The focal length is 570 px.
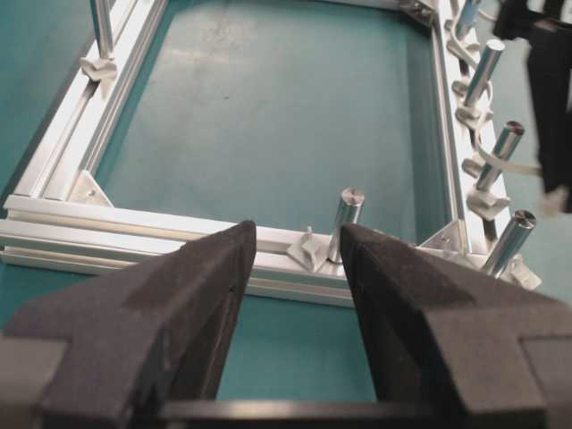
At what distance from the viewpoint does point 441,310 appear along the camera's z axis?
3.04 inches

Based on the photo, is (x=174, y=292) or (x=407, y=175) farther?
(x=407, y=175)

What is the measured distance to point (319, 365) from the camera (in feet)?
1.03

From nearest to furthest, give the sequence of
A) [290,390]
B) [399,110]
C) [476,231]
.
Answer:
1. [290,390]
2. [476,231]
3. [399,110]

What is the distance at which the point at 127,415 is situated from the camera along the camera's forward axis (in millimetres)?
64

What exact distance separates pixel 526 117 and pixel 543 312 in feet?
1.43

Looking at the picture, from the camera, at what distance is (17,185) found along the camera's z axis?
0.34 meters

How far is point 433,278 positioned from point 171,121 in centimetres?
35.9

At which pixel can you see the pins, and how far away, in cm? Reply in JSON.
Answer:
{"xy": [499, 157], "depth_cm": 34.4}

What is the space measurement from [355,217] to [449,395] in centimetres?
23.0

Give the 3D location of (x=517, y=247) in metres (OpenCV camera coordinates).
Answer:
(0.124, 0.019, 0.294)

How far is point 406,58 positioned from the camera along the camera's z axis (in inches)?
19.77

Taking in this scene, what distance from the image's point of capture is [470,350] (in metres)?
0.07

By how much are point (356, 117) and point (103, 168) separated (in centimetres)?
19.5

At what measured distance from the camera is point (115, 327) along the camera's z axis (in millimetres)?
73

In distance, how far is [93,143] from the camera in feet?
1.25

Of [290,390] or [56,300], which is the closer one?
[56,300]

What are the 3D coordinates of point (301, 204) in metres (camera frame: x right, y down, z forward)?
(0.016, -0.004, 0.387)
